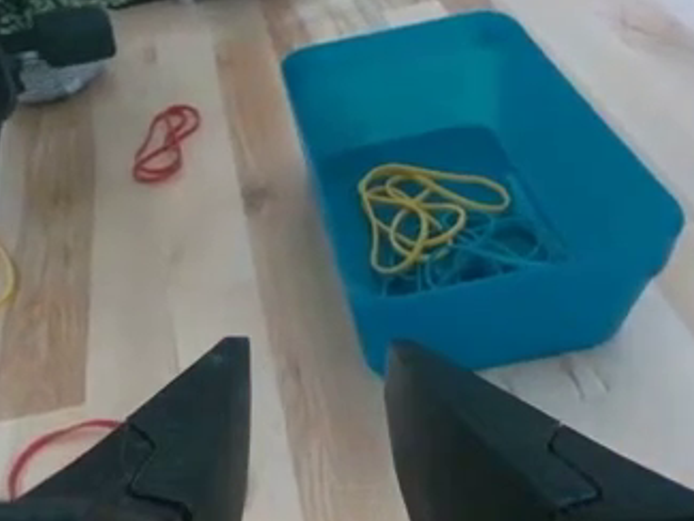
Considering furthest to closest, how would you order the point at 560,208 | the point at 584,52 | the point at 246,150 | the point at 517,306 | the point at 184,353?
the point at 584,52, the point at 246,150, the point at 560,208, the point at 184,353, the point at 517,306

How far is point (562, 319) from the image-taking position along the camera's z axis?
0.289m

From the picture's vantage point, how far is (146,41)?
53.3 centimetres

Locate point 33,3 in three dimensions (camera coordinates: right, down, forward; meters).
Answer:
(-0.189, -0.155, 0.394)

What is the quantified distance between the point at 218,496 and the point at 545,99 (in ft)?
1.047

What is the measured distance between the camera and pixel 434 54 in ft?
1.281

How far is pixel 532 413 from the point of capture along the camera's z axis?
0.082 m

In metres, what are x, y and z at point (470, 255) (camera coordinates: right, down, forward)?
(0.055, -0.003, 0.329)

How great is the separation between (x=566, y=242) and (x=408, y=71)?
12.8cm

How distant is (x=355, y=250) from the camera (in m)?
0.354

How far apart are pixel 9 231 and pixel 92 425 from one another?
15.6 cm

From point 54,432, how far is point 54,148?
0.723 ft

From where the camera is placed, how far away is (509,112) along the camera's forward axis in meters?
0.394

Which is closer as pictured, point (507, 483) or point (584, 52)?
point (507, 483)

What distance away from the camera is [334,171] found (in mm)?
400

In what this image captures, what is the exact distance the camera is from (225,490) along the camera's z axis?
0.251 ft

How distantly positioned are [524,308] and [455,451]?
0.202m

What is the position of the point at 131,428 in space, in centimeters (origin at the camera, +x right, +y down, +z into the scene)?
(-2.3, 1.8, 7.1)

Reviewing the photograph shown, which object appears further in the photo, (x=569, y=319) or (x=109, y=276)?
(x=109, y=276)

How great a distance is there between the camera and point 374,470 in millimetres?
277

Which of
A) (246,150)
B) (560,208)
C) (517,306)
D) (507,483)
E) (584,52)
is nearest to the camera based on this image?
(507,483)

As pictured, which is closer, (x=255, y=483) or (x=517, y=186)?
(x=255, y=483)

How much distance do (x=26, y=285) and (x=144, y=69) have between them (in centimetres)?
21.4
